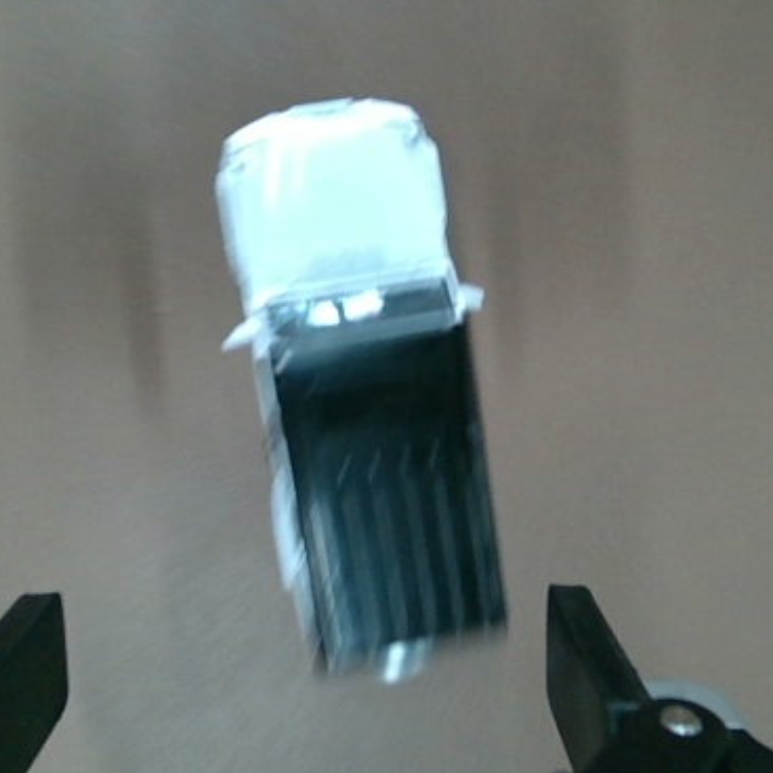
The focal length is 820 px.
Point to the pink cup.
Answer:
I can't spot any pink cup.
